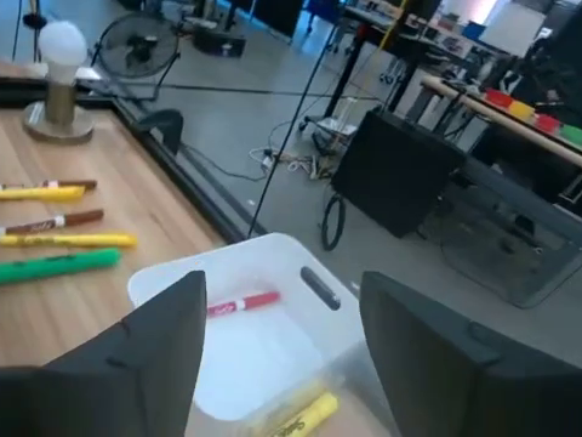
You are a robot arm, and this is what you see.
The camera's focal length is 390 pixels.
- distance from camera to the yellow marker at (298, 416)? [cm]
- 34.0 cm
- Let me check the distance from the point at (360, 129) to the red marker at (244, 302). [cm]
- 225.5 cm
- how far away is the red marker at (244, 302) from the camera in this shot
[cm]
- 42.0 cm
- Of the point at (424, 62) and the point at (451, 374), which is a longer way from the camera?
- the point at (424, 62)
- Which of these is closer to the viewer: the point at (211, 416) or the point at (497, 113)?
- the point at (211, 416)
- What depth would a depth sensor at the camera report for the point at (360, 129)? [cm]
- 252.7 cm
